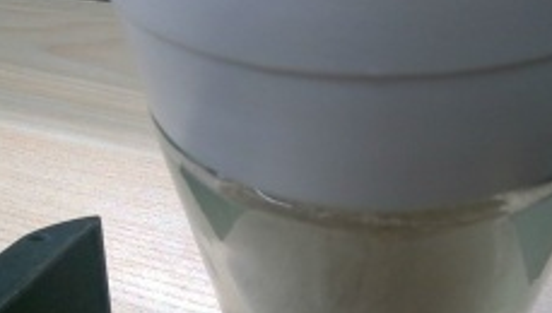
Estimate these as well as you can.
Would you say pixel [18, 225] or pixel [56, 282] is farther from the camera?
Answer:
pixel [18, 225]
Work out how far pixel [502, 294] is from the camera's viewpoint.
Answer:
8.2 centimetres
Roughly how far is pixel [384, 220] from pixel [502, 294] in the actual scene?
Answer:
3.3 centimetres
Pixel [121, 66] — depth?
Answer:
25.2 centimetres
